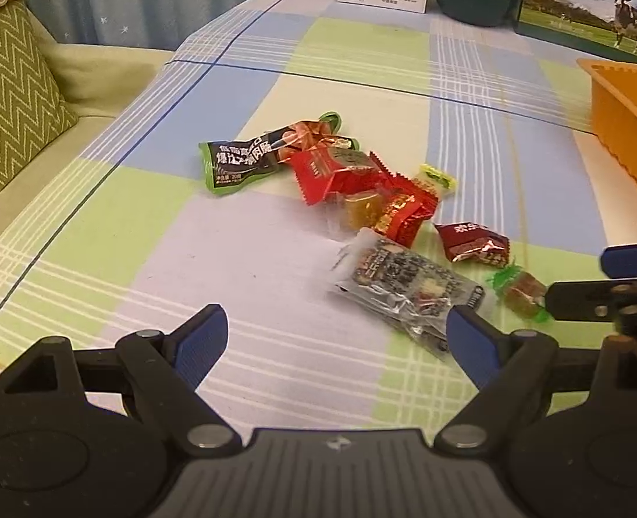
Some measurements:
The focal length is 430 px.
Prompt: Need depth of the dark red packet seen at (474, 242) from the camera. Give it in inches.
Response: 9.6 in

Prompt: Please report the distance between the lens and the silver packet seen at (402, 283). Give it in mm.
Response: 216 mm

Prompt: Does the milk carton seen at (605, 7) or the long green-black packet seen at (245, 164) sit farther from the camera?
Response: the milk carton

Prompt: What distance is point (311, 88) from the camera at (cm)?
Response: 38.3 cm

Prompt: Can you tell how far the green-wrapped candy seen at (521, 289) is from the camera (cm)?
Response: 22.4 cm

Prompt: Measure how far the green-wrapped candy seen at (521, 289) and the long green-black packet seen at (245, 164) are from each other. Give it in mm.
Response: 191 mm

